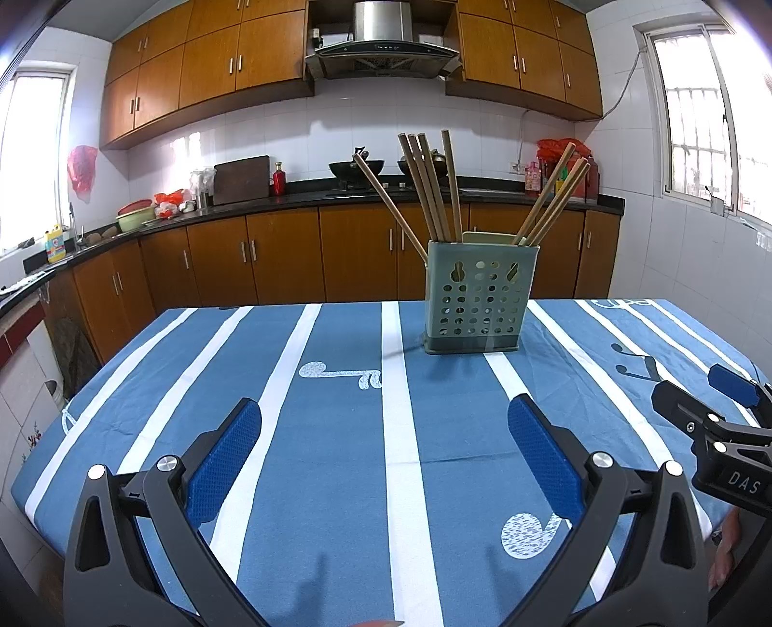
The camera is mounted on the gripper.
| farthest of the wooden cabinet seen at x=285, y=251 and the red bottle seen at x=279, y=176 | the red bottle |
